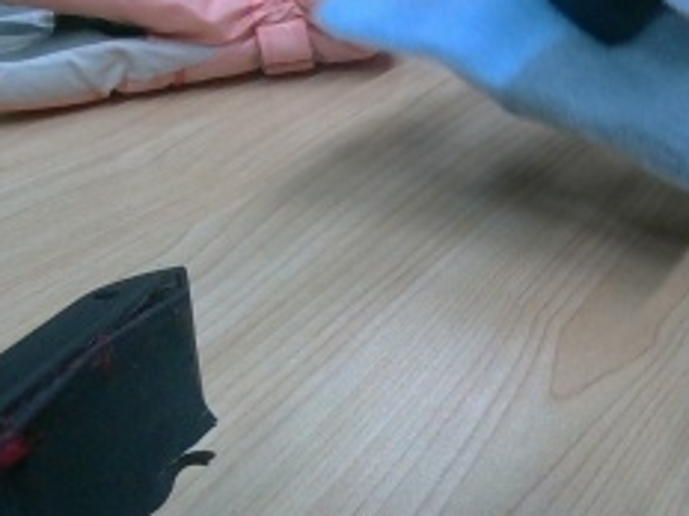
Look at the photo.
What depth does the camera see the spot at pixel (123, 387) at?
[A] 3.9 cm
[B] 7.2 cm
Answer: B
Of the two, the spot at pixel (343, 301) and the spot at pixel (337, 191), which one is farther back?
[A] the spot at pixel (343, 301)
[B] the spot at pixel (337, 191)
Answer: B
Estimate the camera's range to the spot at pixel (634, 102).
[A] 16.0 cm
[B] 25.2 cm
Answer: A
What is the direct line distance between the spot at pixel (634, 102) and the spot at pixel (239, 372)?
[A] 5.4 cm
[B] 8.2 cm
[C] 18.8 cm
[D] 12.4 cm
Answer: D
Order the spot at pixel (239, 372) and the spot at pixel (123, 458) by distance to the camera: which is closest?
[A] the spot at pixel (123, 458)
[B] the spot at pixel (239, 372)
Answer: A
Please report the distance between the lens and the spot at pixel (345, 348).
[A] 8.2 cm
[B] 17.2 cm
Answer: B
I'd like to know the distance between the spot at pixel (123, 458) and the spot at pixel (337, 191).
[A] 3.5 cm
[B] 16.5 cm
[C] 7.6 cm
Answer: B
